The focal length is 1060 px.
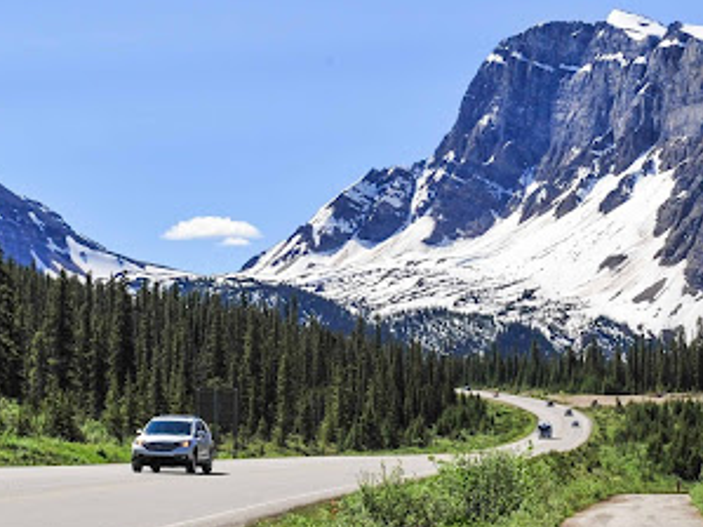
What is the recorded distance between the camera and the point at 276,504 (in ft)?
78.5

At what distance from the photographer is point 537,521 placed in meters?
18.8

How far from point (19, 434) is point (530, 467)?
101ft

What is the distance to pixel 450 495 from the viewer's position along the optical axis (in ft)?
73.3

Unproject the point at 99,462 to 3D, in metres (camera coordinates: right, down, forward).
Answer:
(-10.97, 8.66, 45.17)

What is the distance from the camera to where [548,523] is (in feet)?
62.6

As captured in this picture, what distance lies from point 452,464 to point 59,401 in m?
33.8

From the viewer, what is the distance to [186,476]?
32880 mm

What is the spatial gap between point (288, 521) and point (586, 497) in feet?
49.7

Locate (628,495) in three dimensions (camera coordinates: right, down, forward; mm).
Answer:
(9853, 8281, 38432)

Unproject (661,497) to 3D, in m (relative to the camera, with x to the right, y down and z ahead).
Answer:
(10.59, 8.04, 37.02)

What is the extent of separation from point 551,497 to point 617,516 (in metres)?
1.86

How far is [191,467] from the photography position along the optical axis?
35.1m

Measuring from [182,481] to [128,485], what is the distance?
382 centimetres

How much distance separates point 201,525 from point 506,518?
6.02 meters

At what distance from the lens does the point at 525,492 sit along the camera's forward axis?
75.3ft

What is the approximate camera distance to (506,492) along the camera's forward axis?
23.0 meters

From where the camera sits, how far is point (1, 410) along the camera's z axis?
49.2 meters
